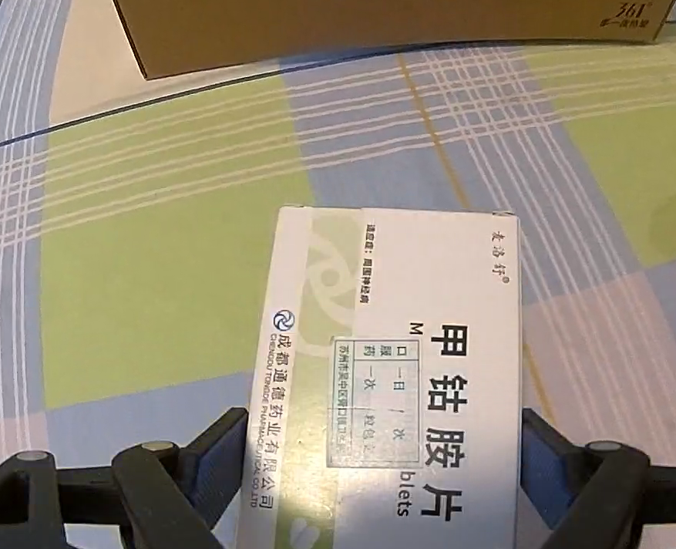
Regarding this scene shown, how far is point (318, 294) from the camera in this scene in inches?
6.07

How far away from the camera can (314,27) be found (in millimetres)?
302

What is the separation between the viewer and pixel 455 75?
317 mm

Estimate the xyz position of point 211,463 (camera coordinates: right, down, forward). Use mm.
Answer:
(-28, 41, 119)

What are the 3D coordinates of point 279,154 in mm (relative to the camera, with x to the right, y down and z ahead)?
(-31, -62, 293)

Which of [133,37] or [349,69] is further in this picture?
[349,69]

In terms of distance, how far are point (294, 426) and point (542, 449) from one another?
2.38 inches

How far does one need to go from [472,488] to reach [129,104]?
0.935 ft

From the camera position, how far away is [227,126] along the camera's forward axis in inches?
11.93

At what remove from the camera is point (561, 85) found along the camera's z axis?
0.313 metres

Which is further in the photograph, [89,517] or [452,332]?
[452,332]

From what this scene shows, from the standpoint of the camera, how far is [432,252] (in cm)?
15.5

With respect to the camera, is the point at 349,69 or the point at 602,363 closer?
the point at 602,363

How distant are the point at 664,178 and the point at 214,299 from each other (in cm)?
24.7

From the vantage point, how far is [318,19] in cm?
29.7

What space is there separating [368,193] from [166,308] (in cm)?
11.2

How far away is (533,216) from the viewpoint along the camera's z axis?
27.3cm
